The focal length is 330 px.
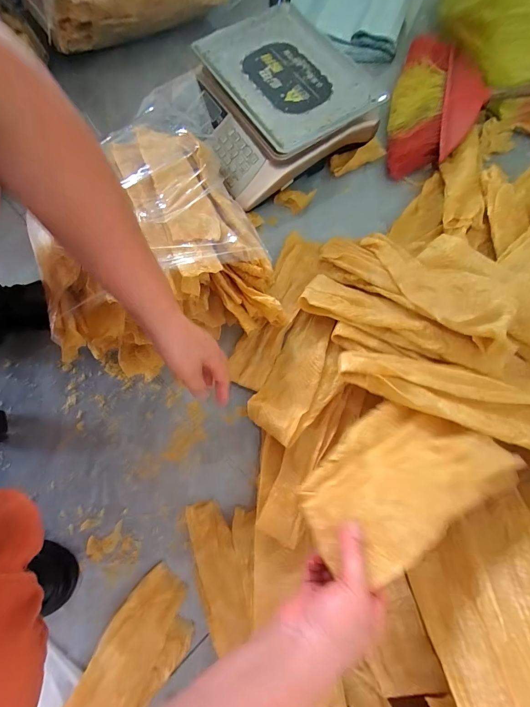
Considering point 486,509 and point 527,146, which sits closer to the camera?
point 486,509

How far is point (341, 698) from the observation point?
1.300ft

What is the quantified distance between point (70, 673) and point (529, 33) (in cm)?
131.5

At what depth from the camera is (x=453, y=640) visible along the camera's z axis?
357 millimetres

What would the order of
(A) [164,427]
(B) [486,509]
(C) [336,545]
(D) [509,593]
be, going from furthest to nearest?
(A) [164,427] → (B) [486,509] → (D) [509,593] → (C) [336,545]

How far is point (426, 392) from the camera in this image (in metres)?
0.462

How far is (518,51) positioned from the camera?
67.4cm

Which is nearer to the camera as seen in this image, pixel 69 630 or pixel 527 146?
pixel 69 630

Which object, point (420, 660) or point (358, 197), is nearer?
point (420, 660)

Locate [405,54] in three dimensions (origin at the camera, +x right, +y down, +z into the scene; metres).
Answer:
(0.321, -0.710, 0.771)

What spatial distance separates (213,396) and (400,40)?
0.921m

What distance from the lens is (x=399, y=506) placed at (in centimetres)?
35.6

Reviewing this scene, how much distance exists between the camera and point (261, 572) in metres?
0.445

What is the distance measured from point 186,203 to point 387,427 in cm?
43.2

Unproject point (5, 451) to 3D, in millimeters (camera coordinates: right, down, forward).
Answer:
(-441, 165, 507)

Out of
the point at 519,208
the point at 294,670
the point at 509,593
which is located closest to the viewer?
the point at 294,670

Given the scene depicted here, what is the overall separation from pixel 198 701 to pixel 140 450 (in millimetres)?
343

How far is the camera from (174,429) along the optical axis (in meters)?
0.544

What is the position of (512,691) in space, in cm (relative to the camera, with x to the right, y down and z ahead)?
(19.9, 27.8, 32.3)

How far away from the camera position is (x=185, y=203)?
48.5 centimetres

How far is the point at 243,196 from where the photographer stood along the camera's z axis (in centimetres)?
62.1

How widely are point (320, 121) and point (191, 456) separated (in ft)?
2.115

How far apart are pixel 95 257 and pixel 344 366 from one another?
34.6cm
